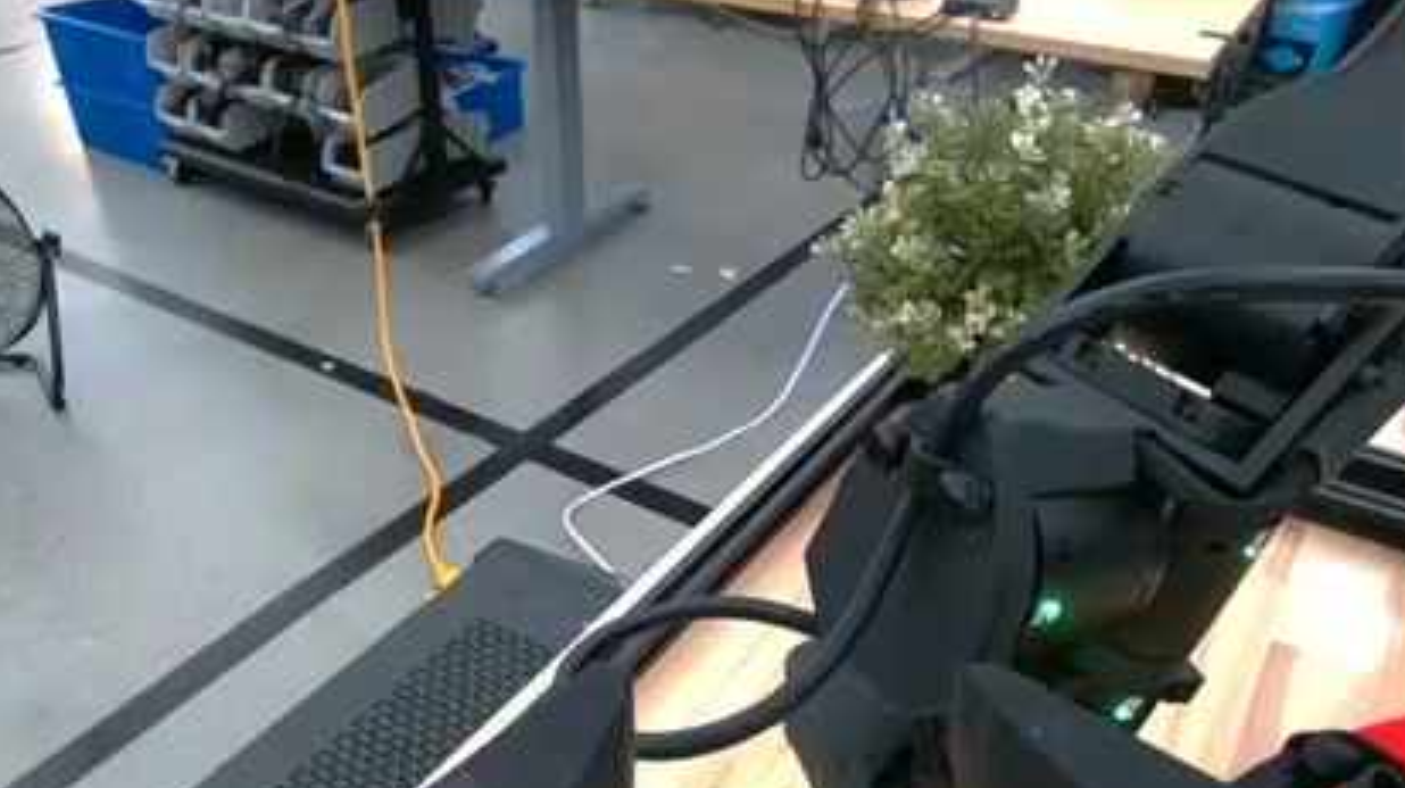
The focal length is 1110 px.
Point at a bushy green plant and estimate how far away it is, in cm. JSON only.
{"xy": [1021, 168], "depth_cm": 52.2}
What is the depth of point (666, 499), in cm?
209.3
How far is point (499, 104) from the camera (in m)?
3.443
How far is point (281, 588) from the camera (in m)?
1.868
